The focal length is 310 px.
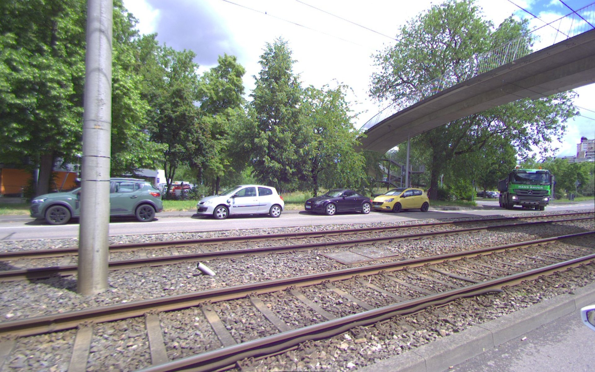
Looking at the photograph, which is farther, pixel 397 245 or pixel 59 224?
pixel 59 224

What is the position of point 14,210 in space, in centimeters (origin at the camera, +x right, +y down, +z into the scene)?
(-1127, 87, 1205)

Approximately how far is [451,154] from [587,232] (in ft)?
56.0

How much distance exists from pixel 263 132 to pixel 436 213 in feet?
34.3

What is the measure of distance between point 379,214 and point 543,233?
6.77 m

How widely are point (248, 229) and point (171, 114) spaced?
18029mm

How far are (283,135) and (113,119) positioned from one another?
858cm

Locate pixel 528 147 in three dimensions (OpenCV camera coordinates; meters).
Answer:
(18.82, -3.23, 25.11)

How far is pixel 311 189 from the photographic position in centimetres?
2126

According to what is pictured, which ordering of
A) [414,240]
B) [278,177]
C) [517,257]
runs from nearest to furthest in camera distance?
1. [517,257]
2. [414,240]
3. [278,177]

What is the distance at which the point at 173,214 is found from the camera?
44.5ft

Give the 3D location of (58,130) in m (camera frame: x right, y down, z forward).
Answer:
(-9.52, -2.19, 12.03)

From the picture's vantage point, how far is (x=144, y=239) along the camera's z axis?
7427mm

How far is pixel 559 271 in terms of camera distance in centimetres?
606

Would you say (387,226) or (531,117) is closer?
(387,226)

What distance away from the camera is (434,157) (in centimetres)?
2780

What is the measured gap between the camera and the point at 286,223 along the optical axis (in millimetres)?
10125

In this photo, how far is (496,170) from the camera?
50.1 metres

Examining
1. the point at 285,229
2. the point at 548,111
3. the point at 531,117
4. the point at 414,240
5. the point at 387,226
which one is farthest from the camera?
the point at 531,117

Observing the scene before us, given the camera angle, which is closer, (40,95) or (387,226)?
(387,226)

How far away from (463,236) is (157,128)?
22869 millimetres

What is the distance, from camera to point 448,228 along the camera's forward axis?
10.4m

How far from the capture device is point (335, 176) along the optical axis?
22.2 metres
